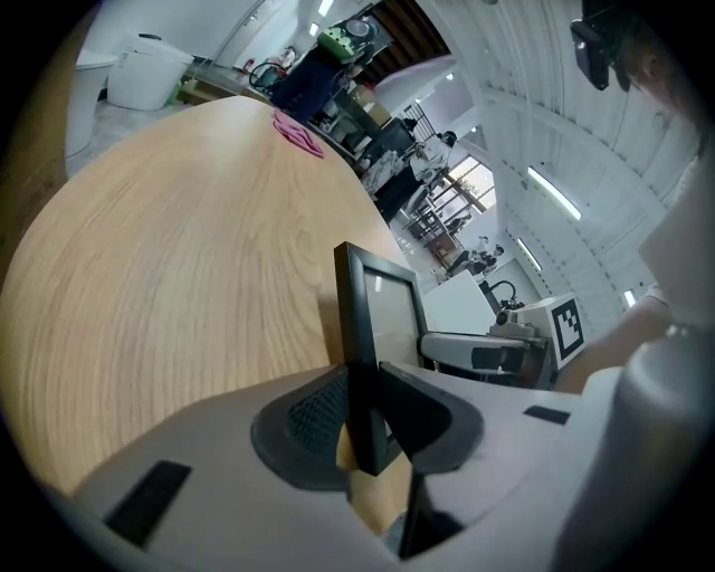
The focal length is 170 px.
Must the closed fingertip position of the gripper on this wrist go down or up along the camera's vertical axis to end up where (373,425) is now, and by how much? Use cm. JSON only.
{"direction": "down", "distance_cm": 3.5}

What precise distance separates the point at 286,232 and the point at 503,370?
231 millimetres

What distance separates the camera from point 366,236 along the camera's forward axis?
0.973ft

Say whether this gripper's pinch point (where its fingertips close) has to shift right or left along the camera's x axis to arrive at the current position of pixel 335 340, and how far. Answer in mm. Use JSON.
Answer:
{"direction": "left", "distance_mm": 27}

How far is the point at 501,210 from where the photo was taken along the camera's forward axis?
4203 mm

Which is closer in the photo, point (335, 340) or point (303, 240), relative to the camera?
point (335, 340)

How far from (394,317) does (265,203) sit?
6.48 inches

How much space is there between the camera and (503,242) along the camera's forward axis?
17.501ft

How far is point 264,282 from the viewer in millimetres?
105

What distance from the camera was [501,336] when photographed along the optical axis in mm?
153

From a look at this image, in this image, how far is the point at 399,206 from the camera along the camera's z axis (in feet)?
7.182

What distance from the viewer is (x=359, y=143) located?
2.081 meters

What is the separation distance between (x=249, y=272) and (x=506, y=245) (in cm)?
784.6

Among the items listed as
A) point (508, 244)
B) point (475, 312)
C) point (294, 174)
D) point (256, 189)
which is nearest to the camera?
point (256, 189)

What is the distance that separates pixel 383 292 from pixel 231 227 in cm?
13.0

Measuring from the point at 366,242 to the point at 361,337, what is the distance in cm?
19.9

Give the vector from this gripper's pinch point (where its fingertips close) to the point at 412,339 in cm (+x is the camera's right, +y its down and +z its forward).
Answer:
(4.0, -0.2, 4.0)

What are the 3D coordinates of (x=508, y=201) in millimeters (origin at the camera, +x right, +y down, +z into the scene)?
(4186, -2337, 3600)

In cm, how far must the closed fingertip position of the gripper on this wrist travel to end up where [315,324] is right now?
4.8

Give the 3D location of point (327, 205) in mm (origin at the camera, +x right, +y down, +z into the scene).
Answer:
(-52, -125, 250)

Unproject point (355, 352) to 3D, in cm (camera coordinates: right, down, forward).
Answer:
(-0.3, 4.3, 10.2)

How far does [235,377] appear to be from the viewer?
0.065m

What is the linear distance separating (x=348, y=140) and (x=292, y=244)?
3014 millimetres

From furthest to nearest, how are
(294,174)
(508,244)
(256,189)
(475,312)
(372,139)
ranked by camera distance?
(508,244)
(372,139)
(475,312)
(294,174)
(256,189)

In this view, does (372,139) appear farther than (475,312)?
Yes

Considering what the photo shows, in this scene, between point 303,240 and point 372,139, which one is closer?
point 303,240

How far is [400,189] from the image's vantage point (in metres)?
2.041
